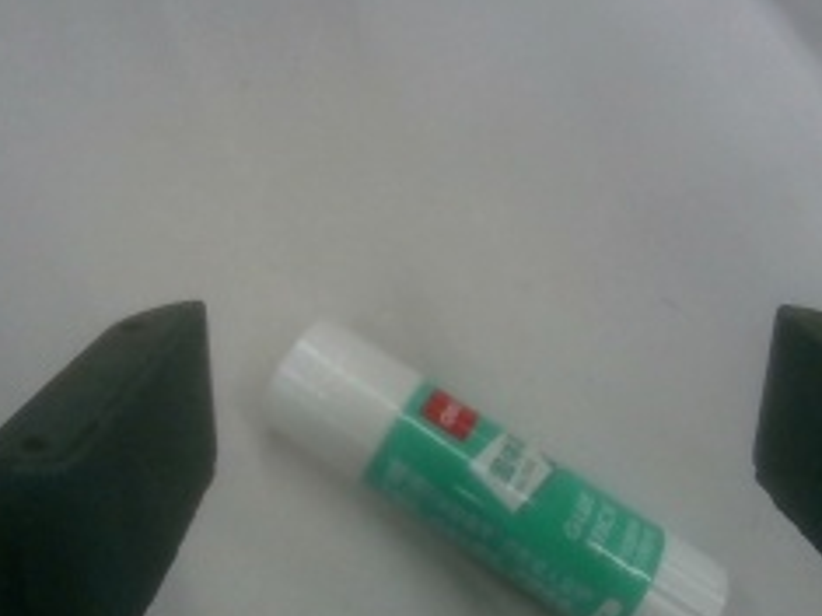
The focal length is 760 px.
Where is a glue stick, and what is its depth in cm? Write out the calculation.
Position in the image: (498, 495)
Edge pixels: (464, 549), (529, 445)
Size in pixels = sqrt((529 - 464)^2 + (549 - 445)^2) = 123 px
True size ≈ 2.4 cm
Distance from the camera = focal length * true size / size in pixels = 760 * 2.4 / 123 = 14.8 cm
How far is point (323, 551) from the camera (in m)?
0.162
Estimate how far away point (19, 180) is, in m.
0.189
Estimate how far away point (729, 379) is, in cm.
18.5
